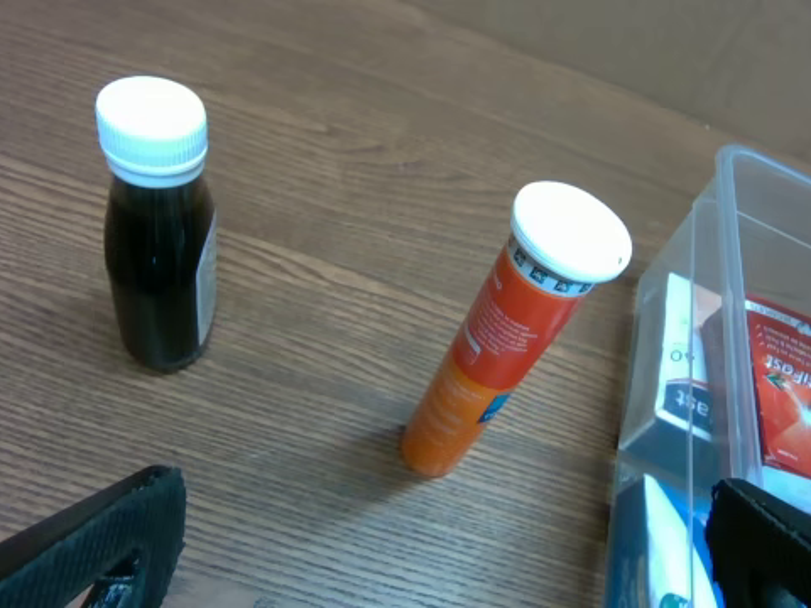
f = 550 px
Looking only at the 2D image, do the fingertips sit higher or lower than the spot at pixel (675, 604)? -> Higher.
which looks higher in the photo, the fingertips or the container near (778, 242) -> The container near (778, 242).
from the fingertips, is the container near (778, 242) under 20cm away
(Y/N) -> N.
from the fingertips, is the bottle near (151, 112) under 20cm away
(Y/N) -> Y.
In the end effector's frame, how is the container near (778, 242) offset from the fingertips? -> 19.0cm right, 3.2cm down, 22.5cm forward.
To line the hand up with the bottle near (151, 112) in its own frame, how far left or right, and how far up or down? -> 8.4cm left, 5.3cm up.
